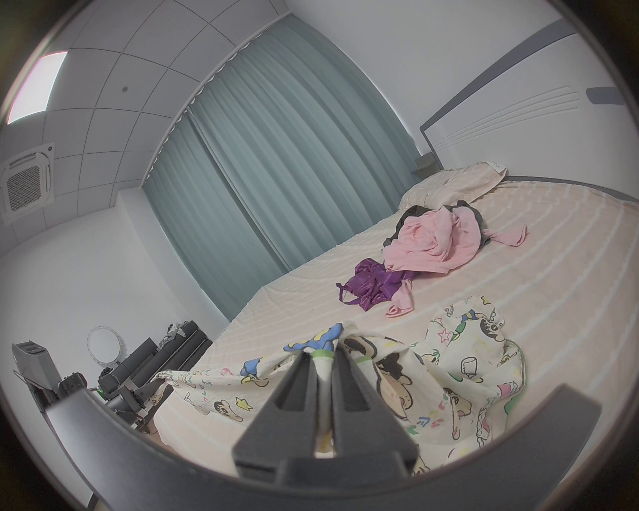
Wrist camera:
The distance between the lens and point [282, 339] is 60.3cm.
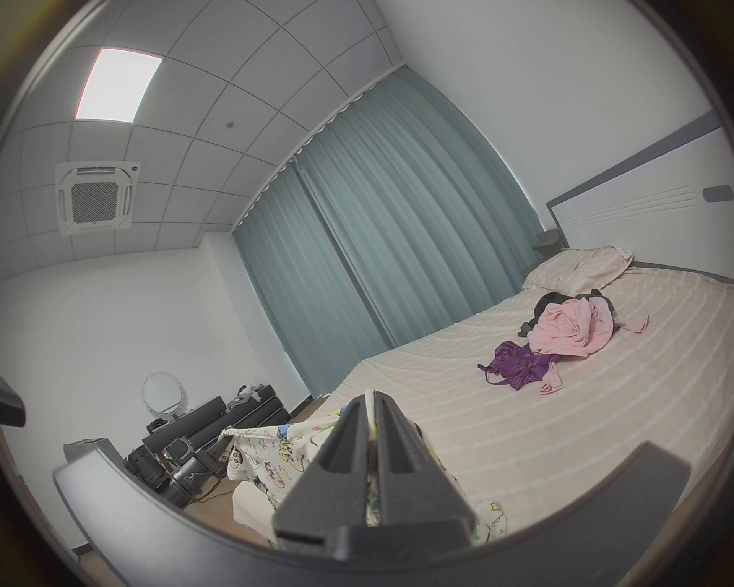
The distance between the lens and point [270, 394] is 221.5cm.
